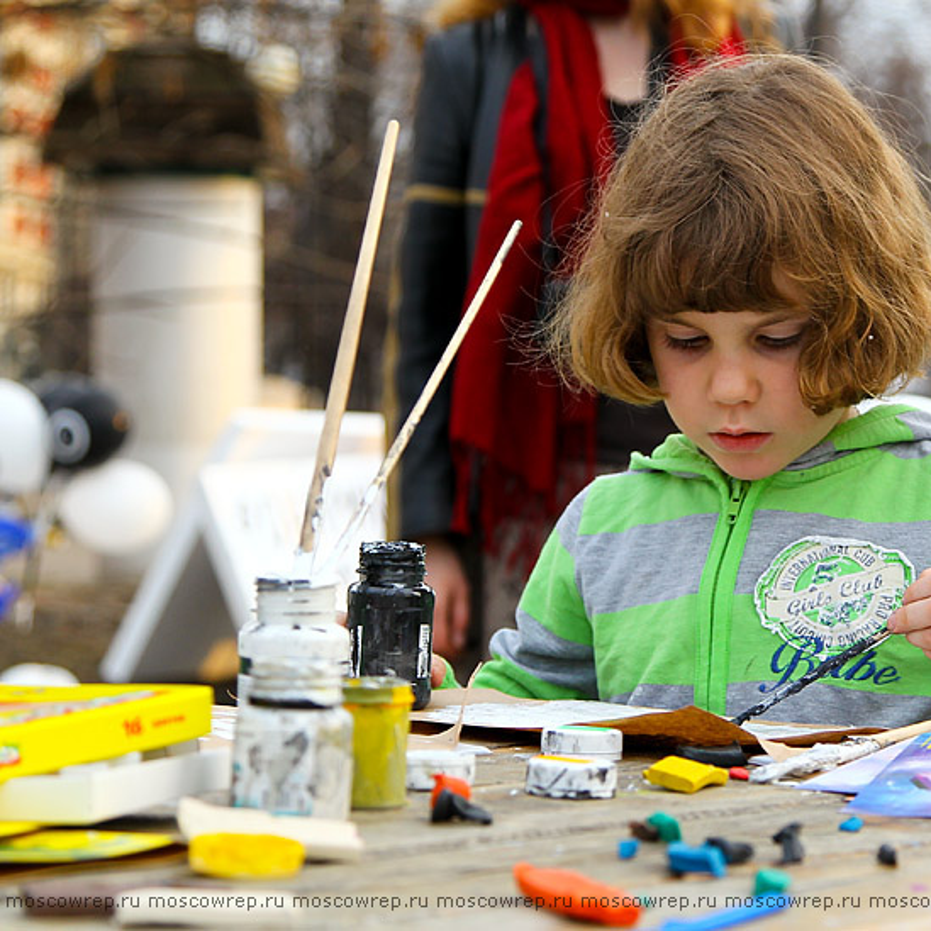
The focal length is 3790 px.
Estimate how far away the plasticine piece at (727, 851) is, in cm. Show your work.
Edge pixels: (703, 841), (754, 852)
Actual span ~ 2.3 cm
Span in pixels = sqrt((754 - 703)**2 + (852 - 841)**2) = 52 px
Depth = focal length * actual span / span in pixels = 3790 * 2.3 / 52 = 167.6 cm
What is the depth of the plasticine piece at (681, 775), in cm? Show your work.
Edge pixels: (649, 766), (723, 785)
Actual span ~ 3.7 cm
Span in pixels = sqrt((723 - 649)**2 + (785 - 766)**2) = 76 px
Depth = focal length * actual span / span in pixels = 3790 * 3.7 / 76 = 184.5 cm
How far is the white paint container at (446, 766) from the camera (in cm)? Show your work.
Edge pixels: (406, 770), (476, 769)
Actual span ~ 3.3 cm
Span in pixels = sqrt((476 - 406)**2 + (770 - 769)**2) = 70 px
Depth = focal length * actual span / span in pixels = 3790 * 3.3 / 70 = 178.7 cm
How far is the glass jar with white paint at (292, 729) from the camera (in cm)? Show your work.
Edge pixels: (288, 659), (288, 816)
Actual span ~ 7.1 cm
Span in pixels = 816 - 659 = 157 px
Depth = focal length * actual span / span in pixels = 3790 * 7.1 / 157 = 171.4 cm
